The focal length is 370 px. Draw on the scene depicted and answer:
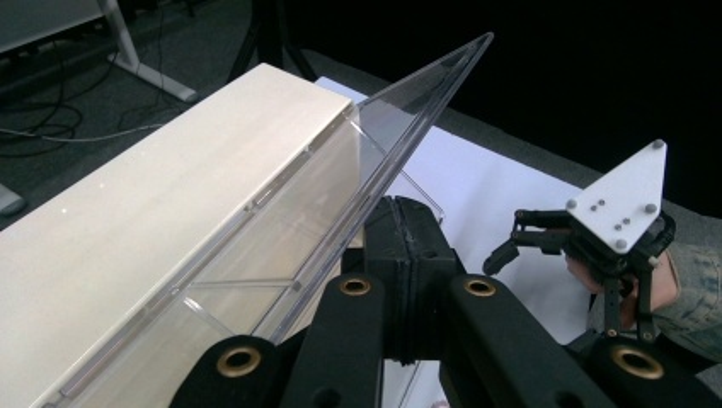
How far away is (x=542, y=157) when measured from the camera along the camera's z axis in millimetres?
1514

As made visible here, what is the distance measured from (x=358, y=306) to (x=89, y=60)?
2.237m

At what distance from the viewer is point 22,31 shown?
1407 mm

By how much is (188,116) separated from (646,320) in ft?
1.125

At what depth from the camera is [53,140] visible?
1426 millimetres

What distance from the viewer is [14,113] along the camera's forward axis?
1.488 meters

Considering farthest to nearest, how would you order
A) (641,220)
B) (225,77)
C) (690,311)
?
(225,77)
(690,311)
(641,220)

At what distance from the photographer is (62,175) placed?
132.9 centimetres

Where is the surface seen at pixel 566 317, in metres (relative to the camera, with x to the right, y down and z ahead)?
(0.236, 0.130, 0.423)

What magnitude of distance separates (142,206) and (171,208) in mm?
11

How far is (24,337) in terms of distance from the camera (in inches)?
4.50

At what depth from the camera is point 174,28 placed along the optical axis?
79.59 inches

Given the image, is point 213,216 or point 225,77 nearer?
point 213,216

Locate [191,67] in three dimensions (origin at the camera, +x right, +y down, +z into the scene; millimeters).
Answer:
(-840, -681, 1819)

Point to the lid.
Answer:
(401, 135)

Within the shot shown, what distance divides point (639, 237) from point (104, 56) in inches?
87.46

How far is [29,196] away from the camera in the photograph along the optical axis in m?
1.261

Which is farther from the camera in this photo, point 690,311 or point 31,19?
point 31,19
